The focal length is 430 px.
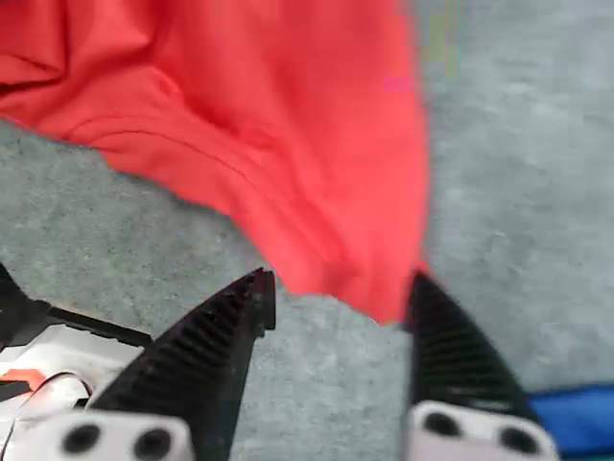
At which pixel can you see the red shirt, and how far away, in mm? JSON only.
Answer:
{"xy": [288, 124], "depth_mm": 180}

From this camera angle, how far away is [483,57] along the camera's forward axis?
0.563ft

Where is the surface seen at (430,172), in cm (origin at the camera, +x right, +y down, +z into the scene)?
(5.7, -2.4, 19.4)

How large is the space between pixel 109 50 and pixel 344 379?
0.207m

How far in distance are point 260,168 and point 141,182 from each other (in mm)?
60

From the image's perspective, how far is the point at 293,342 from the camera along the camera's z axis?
24.7 cm

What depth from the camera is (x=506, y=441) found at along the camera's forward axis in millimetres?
72

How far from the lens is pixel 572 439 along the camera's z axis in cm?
24.8

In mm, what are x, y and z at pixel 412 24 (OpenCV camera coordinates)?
(42, -77, 168)

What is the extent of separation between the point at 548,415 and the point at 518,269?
97 millimetres

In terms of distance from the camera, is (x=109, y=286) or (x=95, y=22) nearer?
(x=95, y=22)

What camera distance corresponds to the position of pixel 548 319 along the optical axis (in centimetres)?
22.9

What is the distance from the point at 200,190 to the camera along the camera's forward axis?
7.39 inches

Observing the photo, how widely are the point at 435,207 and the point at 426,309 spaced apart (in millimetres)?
100

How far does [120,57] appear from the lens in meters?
0.170

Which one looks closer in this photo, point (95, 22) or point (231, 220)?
point (95, 22)

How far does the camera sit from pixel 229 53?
16.7 cm

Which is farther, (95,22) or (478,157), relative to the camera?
(478,157)
